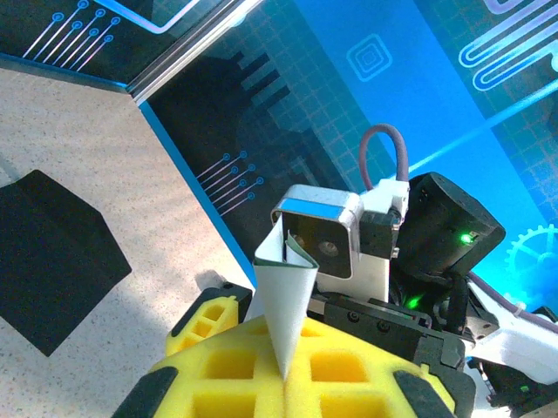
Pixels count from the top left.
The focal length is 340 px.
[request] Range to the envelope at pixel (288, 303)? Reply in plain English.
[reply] Looks like 6.4cm.
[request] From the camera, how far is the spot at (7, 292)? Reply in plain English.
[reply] About 34.0cm from the camera.
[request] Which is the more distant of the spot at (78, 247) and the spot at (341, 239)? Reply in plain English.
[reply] I think the spot at (78, 247).
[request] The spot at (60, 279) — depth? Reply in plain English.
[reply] 39.4cm or so.
